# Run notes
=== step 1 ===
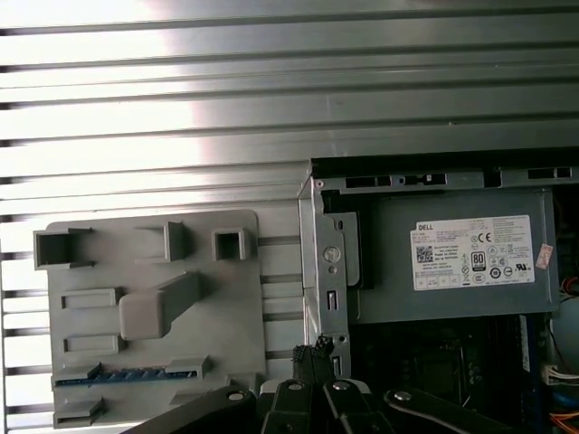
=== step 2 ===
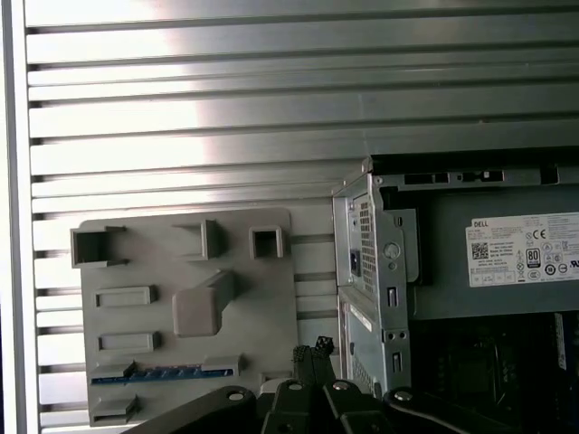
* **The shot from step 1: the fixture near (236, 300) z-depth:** 371 millimeters
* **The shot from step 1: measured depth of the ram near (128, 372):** 354 millimeters
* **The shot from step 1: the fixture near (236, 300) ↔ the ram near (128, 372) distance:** 129 millimeters
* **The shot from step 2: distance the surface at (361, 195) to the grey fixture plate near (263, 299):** 149 millimeters
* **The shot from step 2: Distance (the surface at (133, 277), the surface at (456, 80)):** 403 millimeters
